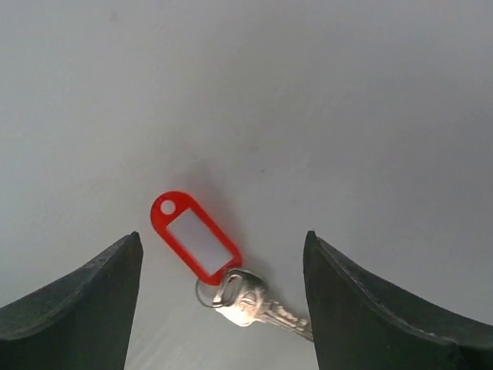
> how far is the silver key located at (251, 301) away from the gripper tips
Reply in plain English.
Around 1.7 inches to the silver key located at (251, 301).
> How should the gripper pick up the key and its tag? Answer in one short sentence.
Close the fingers gently on the tag and lift slowly, letting the key hang from its ring.
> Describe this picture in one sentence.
A silver key attached by a ring to a red tag with a pale label lies on a plain grey surface, with the two dark fingers of an open gripper at the bottom of the view.
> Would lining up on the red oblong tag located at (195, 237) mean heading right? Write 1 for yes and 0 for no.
0
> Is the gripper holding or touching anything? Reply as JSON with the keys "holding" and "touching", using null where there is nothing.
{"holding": null, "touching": null}
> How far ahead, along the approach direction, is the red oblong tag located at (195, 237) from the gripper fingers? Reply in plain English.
0.8 inches along the approach axis.
